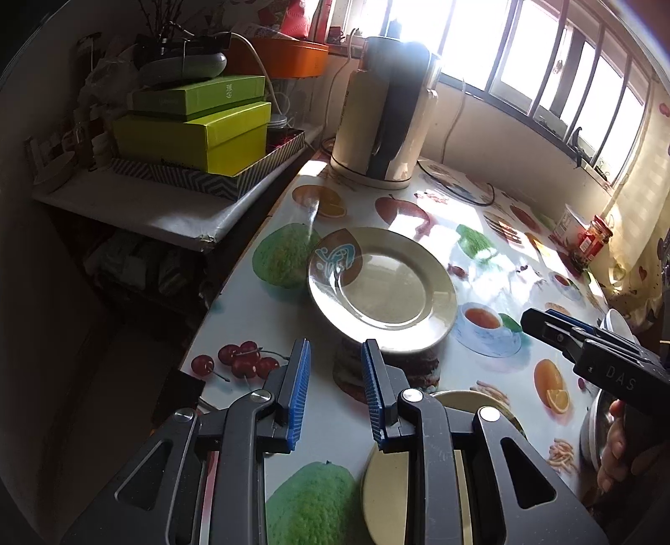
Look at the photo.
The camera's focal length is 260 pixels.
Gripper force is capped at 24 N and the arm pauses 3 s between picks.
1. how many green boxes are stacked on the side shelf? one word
Two
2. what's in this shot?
A gripper with blue-lined fingers faces plates on a table with a food-print cover, with a kettle by a barred window and a cluttered shelf on the left.
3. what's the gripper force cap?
The gripper force cap is 24 N.
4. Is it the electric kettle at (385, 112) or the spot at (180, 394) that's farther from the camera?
the electric kettle
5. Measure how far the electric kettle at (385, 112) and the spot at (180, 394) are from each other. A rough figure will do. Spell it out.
thirty-five centimetres
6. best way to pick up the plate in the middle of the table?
Grip it gently by the rim.
